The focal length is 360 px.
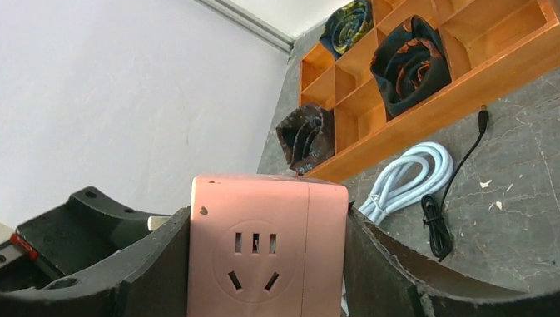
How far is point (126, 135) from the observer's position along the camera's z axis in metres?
0.720

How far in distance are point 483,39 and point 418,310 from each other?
411 millimetres

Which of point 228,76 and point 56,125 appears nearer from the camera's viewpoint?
point 56,125

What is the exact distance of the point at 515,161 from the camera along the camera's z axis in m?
0.322

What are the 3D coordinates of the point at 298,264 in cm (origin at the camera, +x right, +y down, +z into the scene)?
(0.7, 3.9, 13.1)

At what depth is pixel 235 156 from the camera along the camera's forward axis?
2.746 feet

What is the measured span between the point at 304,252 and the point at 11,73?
0.719 metres

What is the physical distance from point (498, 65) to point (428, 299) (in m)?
0.325

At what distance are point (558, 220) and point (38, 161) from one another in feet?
2.460

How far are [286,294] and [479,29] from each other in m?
0.388

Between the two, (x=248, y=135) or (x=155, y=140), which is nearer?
(x=155, y=140)

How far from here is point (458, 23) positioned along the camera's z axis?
39.0cm

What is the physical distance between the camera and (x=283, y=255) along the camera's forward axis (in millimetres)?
130

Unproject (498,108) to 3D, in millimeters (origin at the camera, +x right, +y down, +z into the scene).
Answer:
(213, -48, 356)

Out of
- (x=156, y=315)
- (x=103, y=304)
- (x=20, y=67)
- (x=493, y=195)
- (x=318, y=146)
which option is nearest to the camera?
(x=103, y=304)

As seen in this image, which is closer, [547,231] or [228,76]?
[547,231]

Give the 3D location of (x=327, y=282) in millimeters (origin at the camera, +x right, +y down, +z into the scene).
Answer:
(18, 46, 132)

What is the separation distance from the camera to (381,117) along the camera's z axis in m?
0.492

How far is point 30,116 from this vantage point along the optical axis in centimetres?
64.0

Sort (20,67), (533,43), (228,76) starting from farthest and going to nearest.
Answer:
(228,76), (20,67), (533,43)

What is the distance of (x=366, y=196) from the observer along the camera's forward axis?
46.5 cm

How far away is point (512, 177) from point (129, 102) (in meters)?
0.667

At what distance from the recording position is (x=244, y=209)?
128mm
